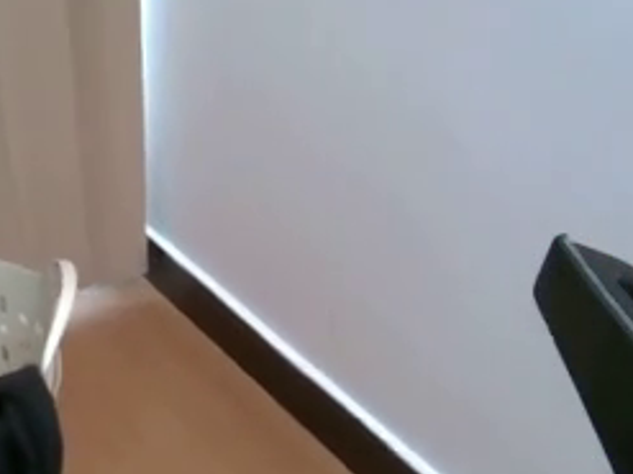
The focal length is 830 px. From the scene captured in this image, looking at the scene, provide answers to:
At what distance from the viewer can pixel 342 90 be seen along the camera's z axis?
0.912m

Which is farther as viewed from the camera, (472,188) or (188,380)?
(188,380)

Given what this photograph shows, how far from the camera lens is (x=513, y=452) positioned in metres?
0.852

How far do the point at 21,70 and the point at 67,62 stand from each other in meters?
0.072

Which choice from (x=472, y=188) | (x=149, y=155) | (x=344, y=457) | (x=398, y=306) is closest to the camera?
(x=472, y=188)

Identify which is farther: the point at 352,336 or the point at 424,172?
the point at 352,336

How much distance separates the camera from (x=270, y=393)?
1187mm

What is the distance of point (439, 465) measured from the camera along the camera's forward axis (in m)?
0.944

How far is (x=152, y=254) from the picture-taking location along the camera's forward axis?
53.73 inches

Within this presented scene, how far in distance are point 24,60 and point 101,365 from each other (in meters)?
0.456

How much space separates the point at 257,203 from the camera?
1093mm

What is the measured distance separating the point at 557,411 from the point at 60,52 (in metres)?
0.776

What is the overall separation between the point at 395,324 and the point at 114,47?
56.3 cm

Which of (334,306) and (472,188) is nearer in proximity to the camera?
(472,188)

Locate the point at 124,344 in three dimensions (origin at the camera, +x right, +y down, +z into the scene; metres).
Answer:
(-0.297, 0.167, 1.267)

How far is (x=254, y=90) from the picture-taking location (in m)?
1.032

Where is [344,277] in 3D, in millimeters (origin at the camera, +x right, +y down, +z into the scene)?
(31, 49, 997)

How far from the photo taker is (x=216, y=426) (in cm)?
112.7

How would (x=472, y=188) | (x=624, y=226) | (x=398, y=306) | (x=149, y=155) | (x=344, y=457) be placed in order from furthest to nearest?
(x=149, y=155), (x=344, y=457), (x=398, y=306), (x=472, y=188), (x=624, y=226)

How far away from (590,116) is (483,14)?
0.425 feet

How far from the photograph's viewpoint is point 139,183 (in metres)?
1.284

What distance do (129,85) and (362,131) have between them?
0.448 metres

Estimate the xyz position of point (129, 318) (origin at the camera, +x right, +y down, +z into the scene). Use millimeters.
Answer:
(-303, 133, 1329)
